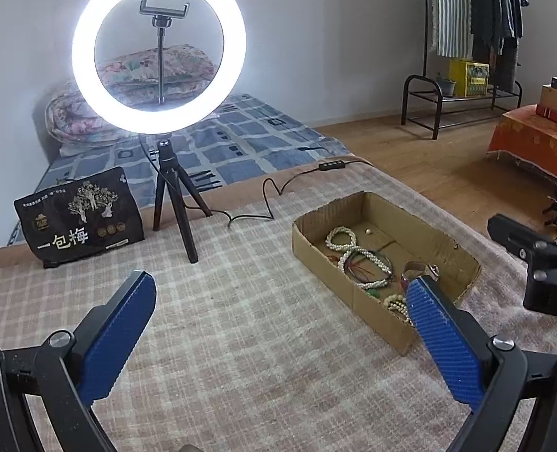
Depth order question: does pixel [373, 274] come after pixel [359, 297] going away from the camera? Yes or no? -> yes
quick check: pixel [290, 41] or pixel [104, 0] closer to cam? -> pixel [104, 0]
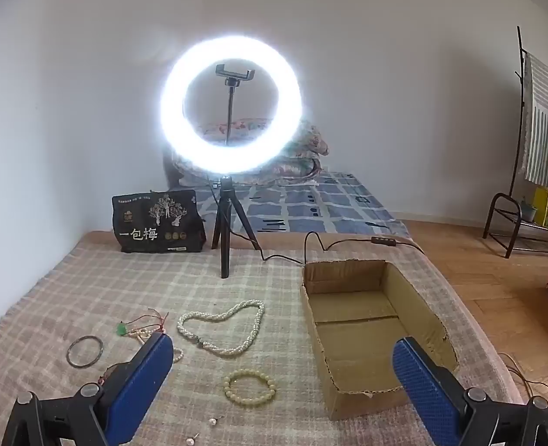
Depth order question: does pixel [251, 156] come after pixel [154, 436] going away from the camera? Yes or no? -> yes
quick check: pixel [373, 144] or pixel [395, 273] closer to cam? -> pixel [395, 273]
